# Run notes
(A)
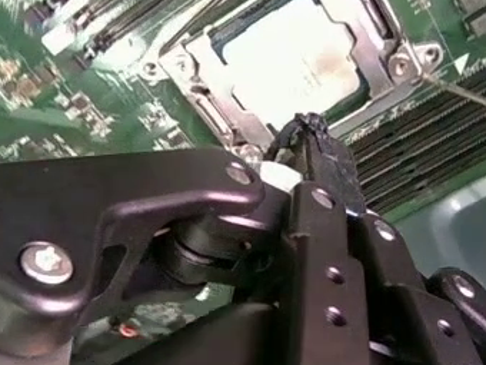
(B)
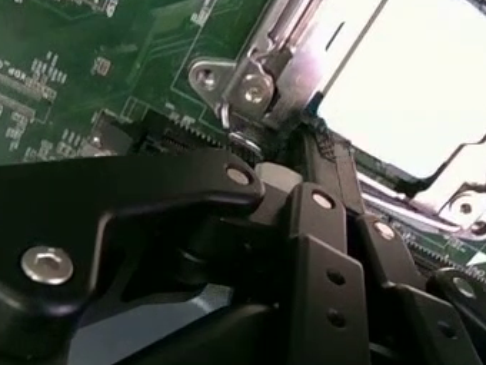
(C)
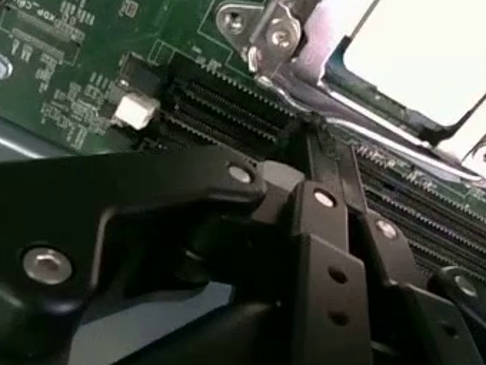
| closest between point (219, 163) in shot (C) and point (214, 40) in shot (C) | Point (219, 163) in shot (C). |
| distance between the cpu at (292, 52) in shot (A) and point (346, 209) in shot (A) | 10.0 centimetres. |
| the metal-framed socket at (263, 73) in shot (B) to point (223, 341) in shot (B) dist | 8.3 centimetres. |
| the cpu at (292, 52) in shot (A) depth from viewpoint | 21.4 centimetres. |
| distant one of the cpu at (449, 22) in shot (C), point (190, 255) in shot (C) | The cpu at (449, 22) in shot (C). |
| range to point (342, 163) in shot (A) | 15.2 centimetres. |
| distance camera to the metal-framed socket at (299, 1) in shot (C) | 14.5 centimetres. |
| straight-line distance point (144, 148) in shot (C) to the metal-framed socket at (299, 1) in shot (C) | 6.3 centimetres. |
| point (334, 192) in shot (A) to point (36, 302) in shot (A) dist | 7.5 centimetres. |
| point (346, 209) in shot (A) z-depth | 13.0 centimetres. |
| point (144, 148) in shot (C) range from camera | 17.3 centimetres. |
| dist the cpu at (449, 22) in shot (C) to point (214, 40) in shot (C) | 6.2 centimetres. |
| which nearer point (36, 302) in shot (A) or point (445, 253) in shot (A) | Point (36, 302) in shot (A). |
